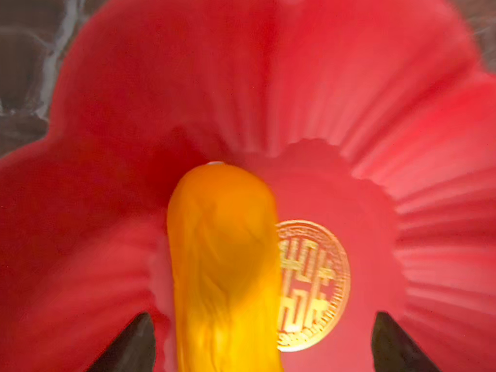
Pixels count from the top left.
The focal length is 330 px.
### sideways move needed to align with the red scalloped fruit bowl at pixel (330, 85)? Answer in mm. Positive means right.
31

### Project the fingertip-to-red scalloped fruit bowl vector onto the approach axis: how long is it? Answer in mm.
76

